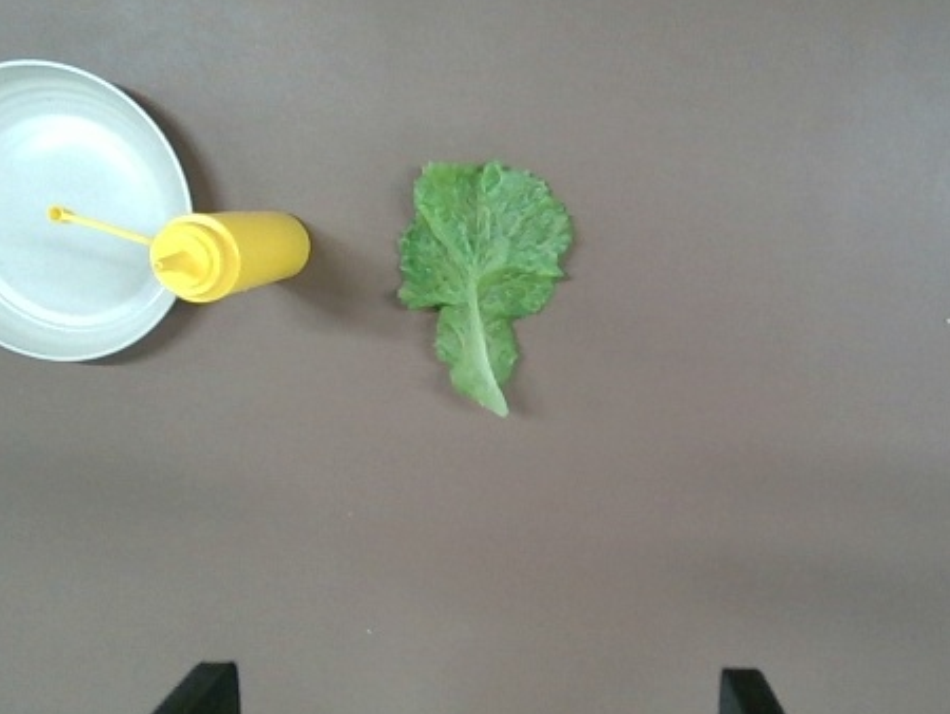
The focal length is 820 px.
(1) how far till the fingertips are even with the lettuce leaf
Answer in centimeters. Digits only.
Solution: 41
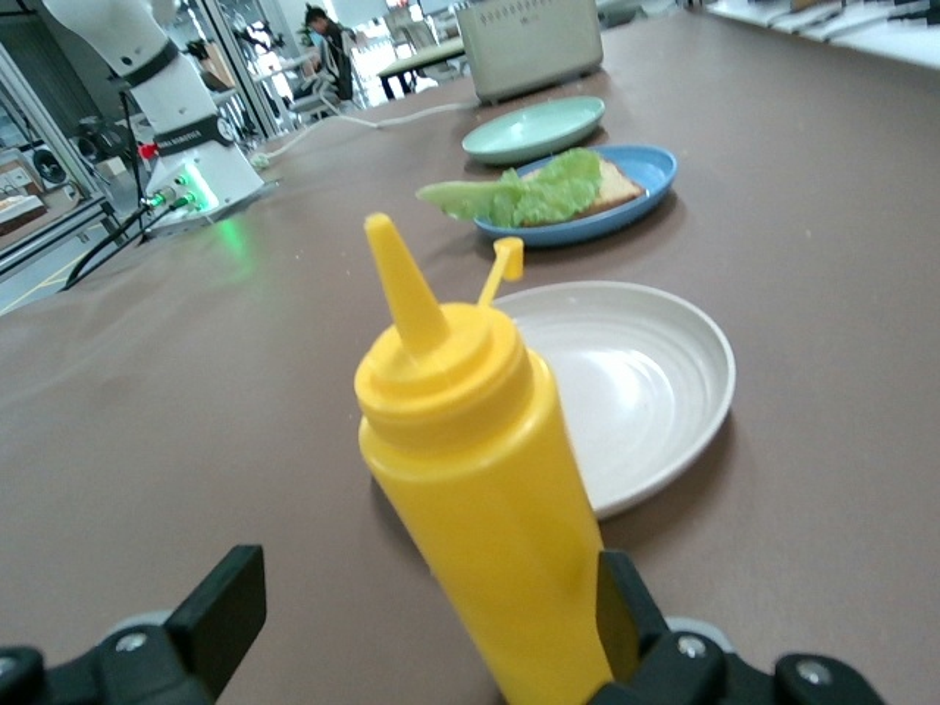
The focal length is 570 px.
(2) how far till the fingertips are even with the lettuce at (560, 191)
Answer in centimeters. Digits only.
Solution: 37
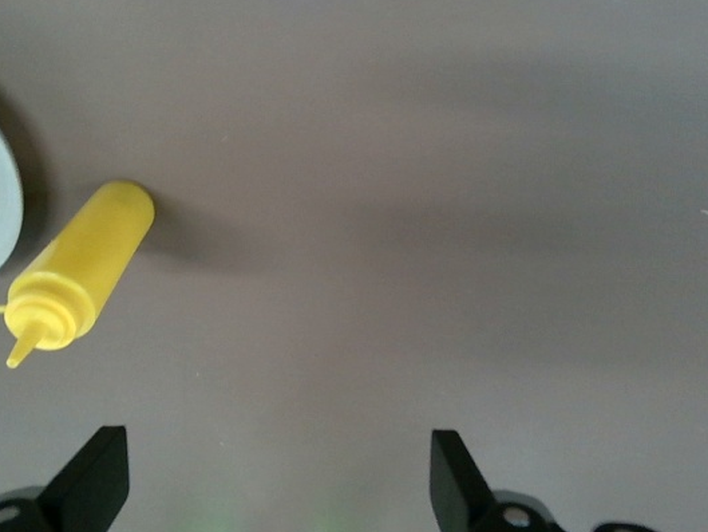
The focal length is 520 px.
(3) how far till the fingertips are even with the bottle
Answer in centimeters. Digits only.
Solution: 11
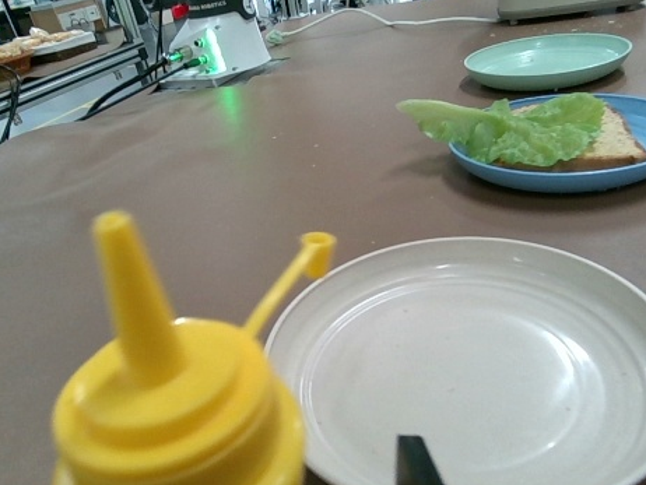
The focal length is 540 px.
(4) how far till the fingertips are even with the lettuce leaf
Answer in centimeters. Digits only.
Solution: 30
